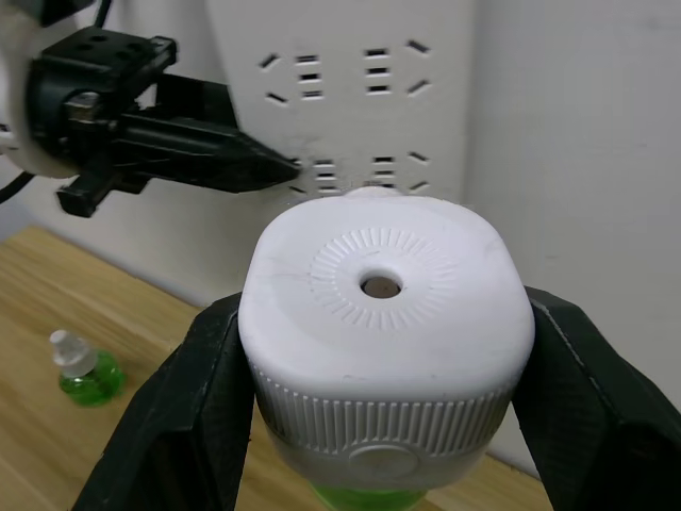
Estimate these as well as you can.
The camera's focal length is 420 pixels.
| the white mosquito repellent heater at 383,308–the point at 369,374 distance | 15 millimetres |
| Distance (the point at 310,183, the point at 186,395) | 147 millimetres |
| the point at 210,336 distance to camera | 74 millimetres |
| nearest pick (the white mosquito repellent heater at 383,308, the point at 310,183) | the white mosquito repellent heater at 383,308 |
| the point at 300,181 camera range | 198 millimetres |
